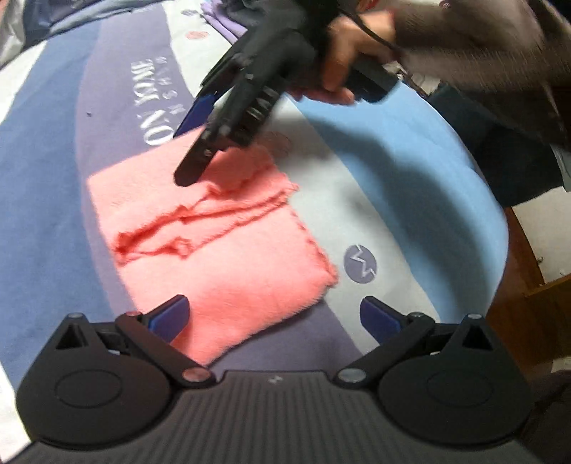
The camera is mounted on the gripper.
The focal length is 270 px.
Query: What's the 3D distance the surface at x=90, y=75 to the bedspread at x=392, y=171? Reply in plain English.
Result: The surface at x=90, y=75 and the bedspread at x=392, y=171 sit about 46.5 cm from each other.
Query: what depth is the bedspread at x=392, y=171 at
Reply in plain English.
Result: From the lens, the bedspread at x=392, y=171 is about 32.8 cm away.
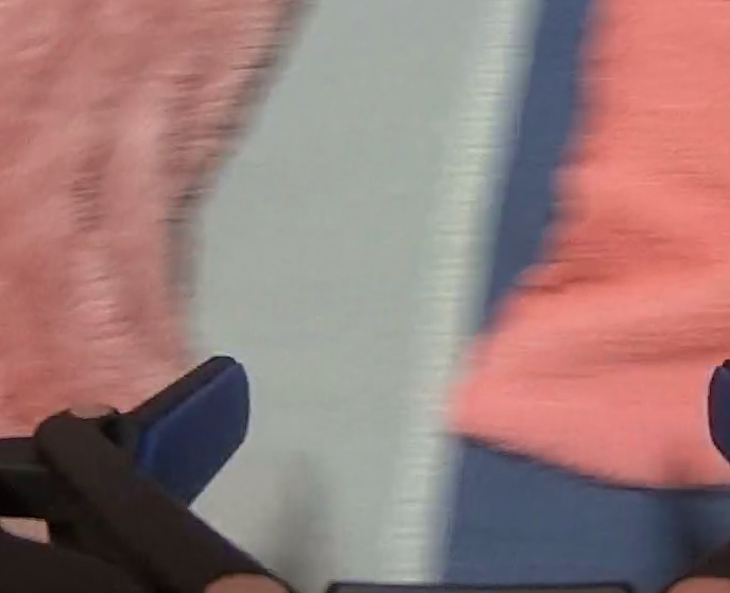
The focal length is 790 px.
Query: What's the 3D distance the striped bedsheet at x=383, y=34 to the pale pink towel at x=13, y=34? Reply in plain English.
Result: The striped bedsheet at x=383, y=34 and the pale pink towel at x=13, y=34 sit about 15.9 cm from each other.
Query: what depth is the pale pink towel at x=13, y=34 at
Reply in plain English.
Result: From the lens, the pale pink towel at x=13, y=34 is about 30.0 cm away.
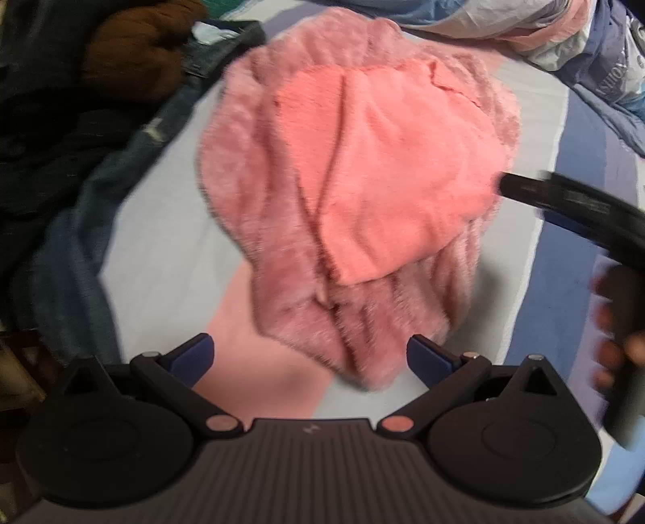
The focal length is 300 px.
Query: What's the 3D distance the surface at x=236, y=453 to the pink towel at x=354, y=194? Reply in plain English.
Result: The surface at x=236, y=453 and the pink towel at x=354, y=194 sit about 26.5 cm from each other.
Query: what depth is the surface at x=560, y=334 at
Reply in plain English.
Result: From the lens, the surface at x=560, y=334 is about 28.2 cm away.
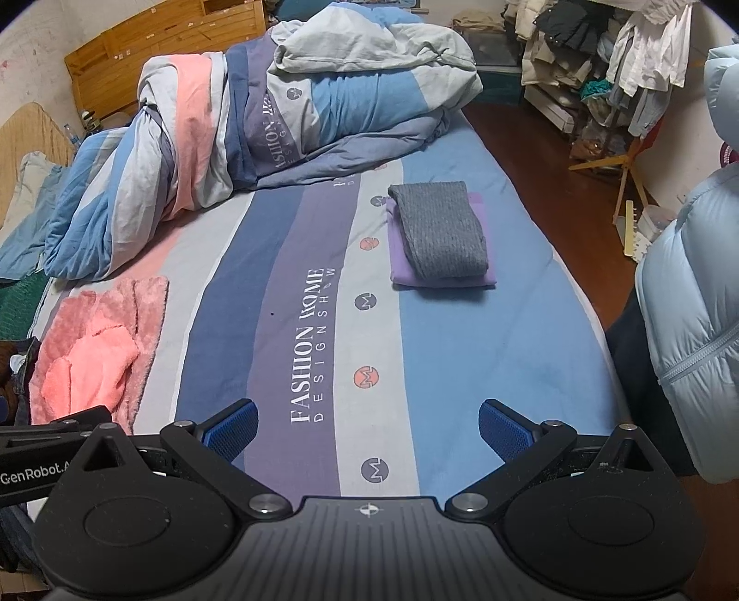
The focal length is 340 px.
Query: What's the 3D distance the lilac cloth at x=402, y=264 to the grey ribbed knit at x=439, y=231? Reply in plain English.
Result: The lilac cloth at x=402, y=264 and the grey ribbed knit at x=439, y=231 sit about 9.9 cm from each other.
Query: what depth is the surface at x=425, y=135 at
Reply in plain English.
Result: From the lens, the surface at x=425, y=135 is about 86.4 cm away.
